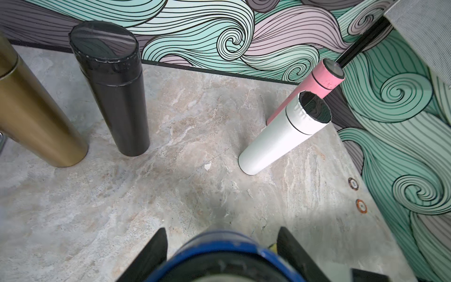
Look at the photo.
**Trading the positions of the black lid at (x=105, y=46) and the white bottle at (x=304, y=116), which of them, the white bottle at (x=304, y=116) or the black lid at (x=105, y=46), moves to the left?**
the white bottle

**With a barrier placed midway between the black lid at (x=105, y=46) and the white bottle at (x=304, y=116), which side of it in the image, right or left, would the arm reach to grab the white bottle at (x=304, y=116)?**
right

